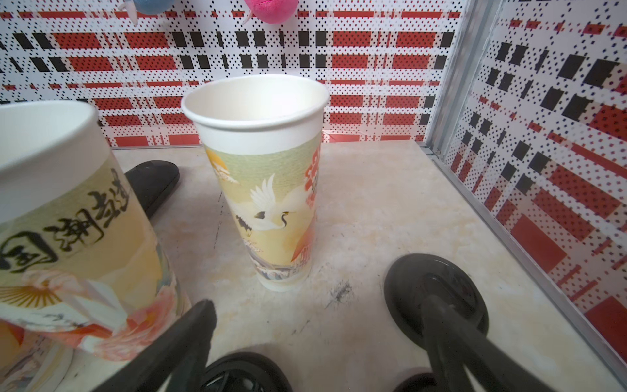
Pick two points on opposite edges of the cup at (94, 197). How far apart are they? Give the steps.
Real span ≈ 14.6 cm
Opposite edges: (94, 109), (94, 353)
Span in pixels = 353 - 109 = 244 px
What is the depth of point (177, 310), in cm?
18.0
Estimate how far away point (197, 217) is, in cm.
30.0
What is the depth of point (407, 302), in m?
0.202
